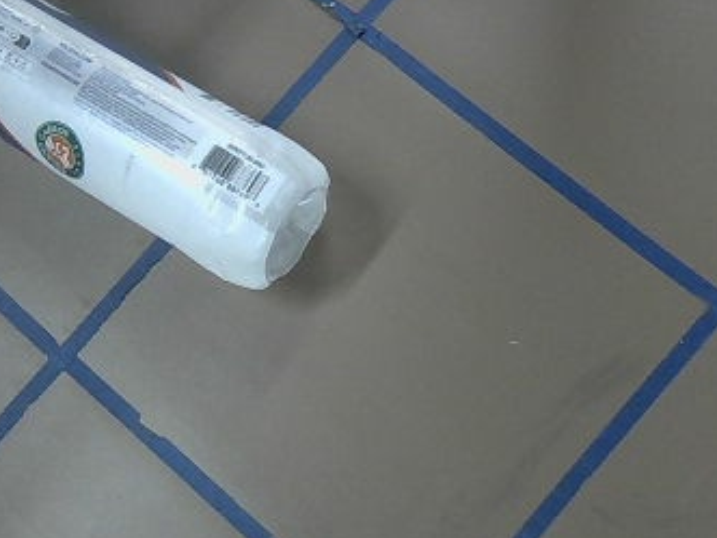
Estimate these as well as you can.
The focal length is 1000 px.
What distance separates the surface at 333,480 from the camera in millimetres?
501 mm

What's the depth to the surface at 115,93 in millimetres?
480 mm

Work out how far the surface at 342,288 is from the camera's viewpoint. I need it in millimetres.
522 mm

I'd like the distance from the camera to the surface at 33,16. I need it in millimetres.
501 mm

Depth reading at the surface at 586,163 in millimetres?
519 mm

